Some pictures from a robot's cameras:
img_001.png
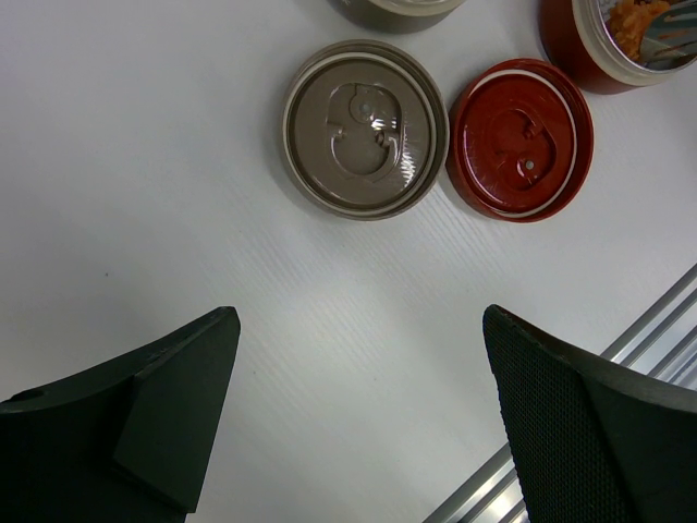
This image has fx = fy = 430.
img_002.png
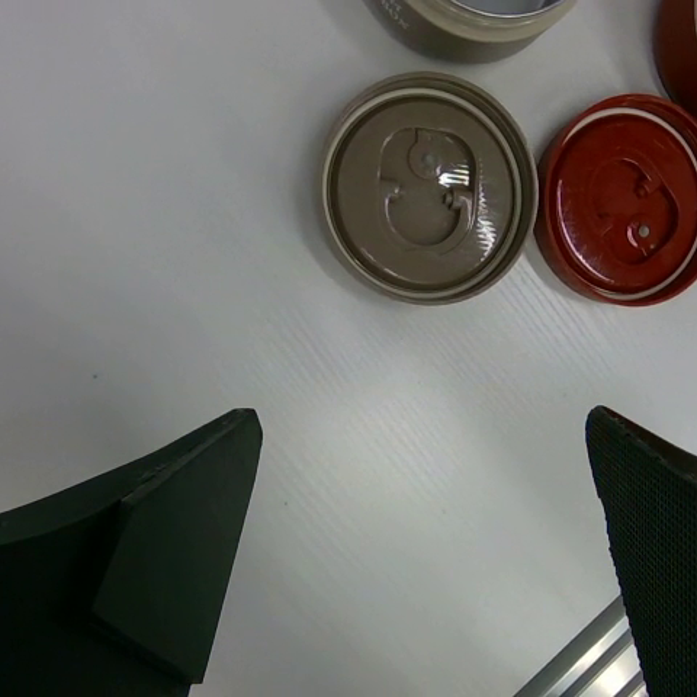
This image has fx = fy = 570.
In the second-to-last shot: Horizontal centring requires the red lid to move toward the left.
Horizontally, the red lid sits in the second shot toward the right.
